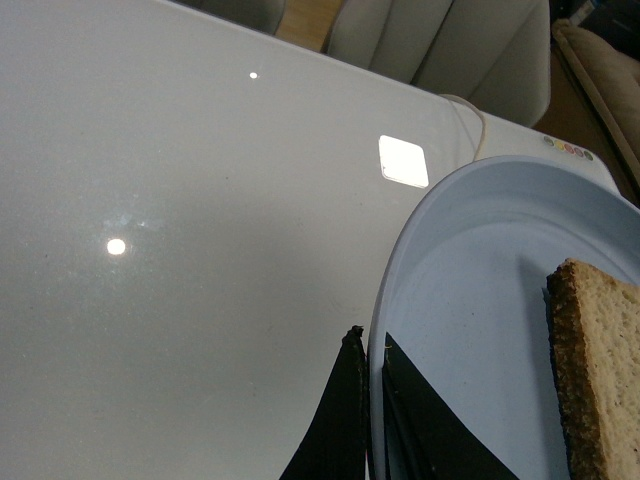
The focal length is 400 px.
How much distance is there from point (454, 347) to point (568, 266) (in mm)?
68

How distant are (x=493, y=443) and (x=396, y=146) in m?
0.493

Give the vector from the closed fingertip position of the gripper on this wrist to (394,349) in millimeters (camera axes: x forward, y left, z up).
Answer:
(-15, -7, -1)

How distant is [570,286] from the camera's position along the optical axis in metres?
0.150

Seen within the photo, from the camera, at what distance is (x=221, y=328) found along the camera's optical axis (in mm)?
342

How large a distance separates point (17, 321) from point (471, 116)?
67.7cm

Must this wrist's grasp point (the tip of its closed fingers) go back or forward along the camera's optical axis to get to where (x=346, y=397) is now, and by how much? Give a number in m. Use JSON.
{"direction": "back", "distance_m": 0.028}

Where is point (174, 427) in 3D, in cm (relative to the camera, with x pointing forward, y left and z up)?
(29.4, 10.8, -13.5)

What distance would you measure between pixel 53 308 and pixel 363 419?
0.311 m

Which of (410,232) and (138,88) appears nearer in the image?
(410,232)

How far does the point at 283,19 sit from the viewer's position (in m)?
0.657

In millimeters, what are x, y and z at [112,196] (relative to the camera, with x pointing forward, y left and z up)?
(364, 191, 45)

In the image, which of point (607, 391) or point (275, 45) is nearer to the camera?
point (607, 391)

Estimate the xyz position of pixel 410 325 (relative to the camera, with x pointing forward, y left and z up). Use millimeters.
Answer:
(121, -27, -24)

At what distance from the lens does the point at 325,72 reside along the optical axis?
58.4 cm

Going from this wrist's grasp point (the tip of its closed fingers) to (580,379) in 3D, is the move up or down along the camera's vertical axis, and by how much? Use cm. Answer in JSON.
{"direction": "down", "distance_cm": 2.2}

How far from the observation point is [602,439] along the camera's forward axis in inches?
4.60

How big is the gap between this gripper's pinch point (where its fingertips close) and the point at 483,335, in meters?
0.055

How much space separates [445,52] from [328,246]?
1.831ft

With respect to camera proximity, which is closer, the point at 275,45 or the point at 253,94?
the point at 253,94

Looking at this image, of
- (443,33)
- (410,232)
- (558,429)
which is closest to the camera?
(410,232)

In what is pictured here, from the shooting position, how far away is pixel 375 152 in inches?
21.23

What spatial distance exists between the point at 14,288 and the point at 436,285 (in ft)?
1.034

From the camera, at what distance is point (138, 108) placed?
42.6 centimetres

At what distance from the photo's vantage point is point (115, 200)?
14.31 inches

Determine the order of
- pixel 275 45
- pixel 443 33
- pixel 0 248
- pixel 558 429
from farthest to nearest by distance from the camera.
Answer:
pixel 443 33 > pixel 275 45 > pixel 0 248 > pixel 558 429

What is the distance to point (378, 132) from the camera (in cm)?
56.4
